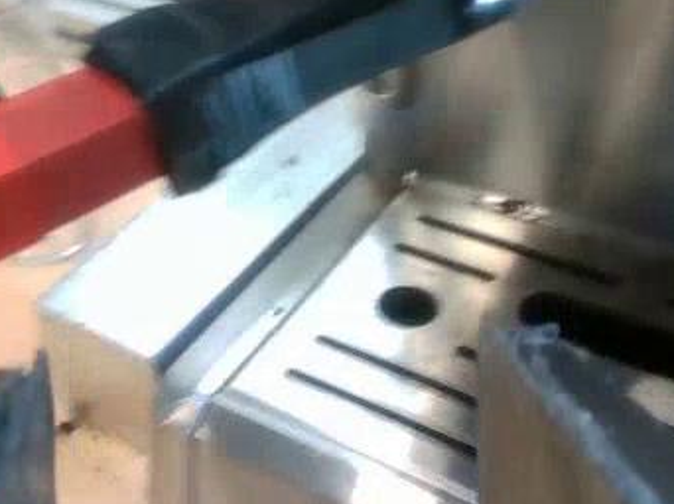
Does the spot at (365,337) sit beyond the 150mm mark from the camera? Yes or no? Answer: Yes.
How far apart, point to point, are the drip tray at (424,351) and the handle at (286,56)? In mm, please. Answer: Approximately 131mm.
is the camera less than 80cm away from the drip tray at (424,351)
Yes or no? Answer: Yes.
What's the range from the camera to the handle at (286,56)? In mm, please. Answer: Approximately 236mm.
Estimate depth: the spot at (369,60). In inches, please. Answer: Approximately 9.9in.
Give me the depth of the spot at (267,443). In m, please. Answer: Approximately 0.325m.
